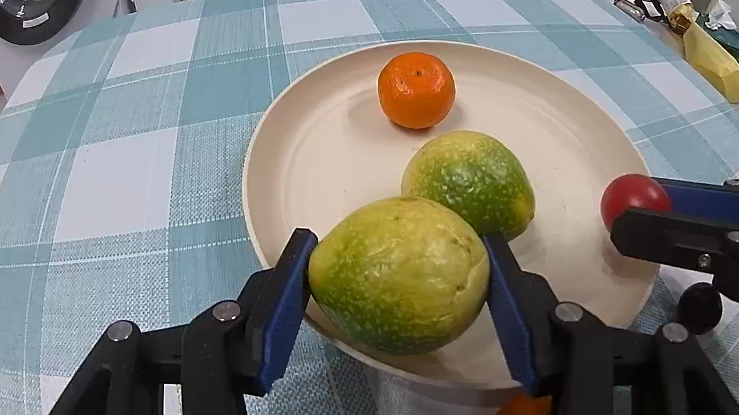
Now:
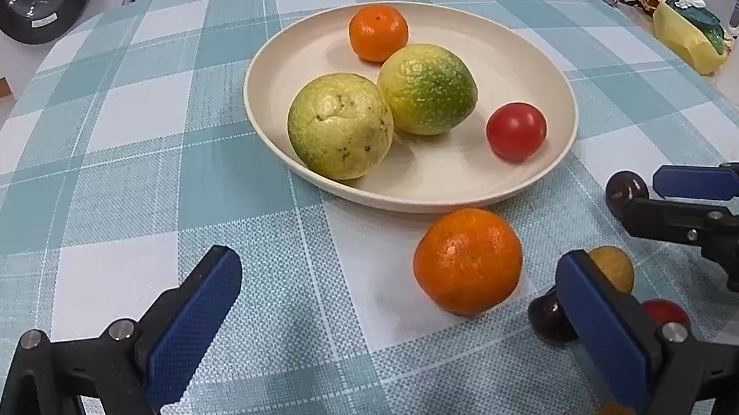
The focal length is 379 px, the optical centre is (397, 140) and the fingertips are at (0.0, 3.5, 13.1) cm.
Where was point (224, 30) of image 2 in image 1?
[216, 66]
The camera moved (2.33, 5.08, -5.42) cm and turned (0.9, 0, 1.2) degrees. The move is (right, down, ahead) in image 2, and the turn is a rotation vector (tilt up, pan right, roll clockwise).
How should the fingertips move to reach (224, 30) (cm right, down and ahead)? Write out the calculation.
In image 1: (216, 66)
Lens distortion: too large to triangulate
Depth ≈ 29.9 cm
Right of the camera ≈ -15.3 cm
Down from the camera ≈ -9.6 cm
From the fingertips = (right, down, depth) - fingertips = (-15.3, -9.6, 29.9) - (0.0, 3.5, 13.1) = (-15.3, -13.1, 16.8) cm
Would closing now pinch that exact spot? no
